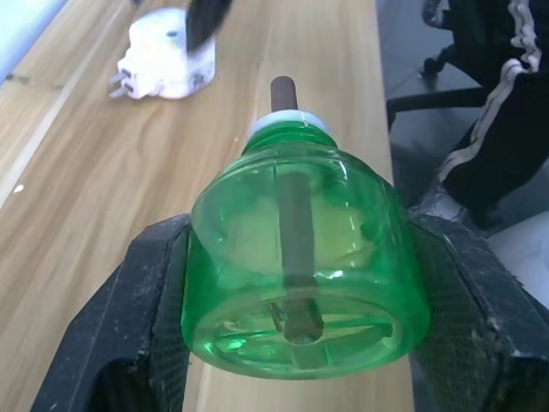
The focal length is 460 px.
(1) Along the viewing direction, how far away is the bottle at pixel <298, 264>?
Solution: 7.3 cm
(2) Along the viewing direction, how far away is the spot at <352, 69>?
Solution: 39.7 cm
(3) Along the viewing direction, how far away is the spot at <322, 399>?
Solution: 22.6 cm
(4) Along the viewing direction, how far away is the spot at <170, 161>?
Solution: 31.1 cm
(5) Along the viewing direction, how far away is the spot at <487, 402>?
Solution: 6.5 cm
(6) Along the viewing direction, how far away is the spot at <368, 26>?
Solution: 44.5 cm
